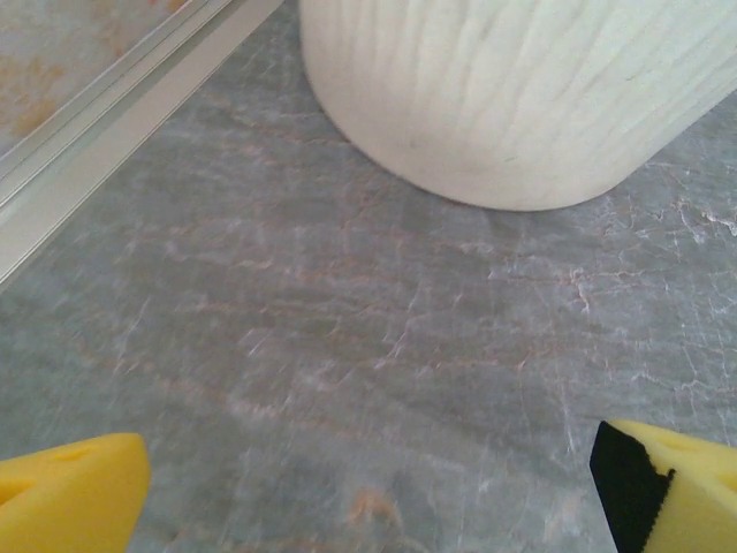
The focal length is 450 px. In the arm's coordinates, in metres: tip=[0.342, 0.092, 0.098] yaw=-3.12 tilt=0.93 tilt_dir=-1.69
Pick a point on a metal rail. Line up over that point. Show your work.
Metal rail: at (104, 138)
Where the gripper would land: (330, 471)
Gap right in the image ~ -0.119 m
Gap up in the image ~ 0.155 m
Image right, in the arm's axes = (cos(yaw), sin(yaw)) = (cos(-3.12), sin(-3.12)) = (-1.000, -0.022)
Image up, in the arm's axes = (-sin(yaw), cos(yaw)) = (0.022, -1.000)
Move = gap right * image right + gap up * image up = -0.119 * (-1.000, -0.022) + 0.155 * (0.022, -1.000) = (0.122, -0.152) m
New position = tip + move = (0.342, 0.092) + (0.122, -0.152) = (0.464, -0.060) m
Distance to move = sqrt(0.122**2 + (-0.152)**2) = 0.195 m
Lined up before the move (within 0.02 m)? 0.195 >= 0.02, so no
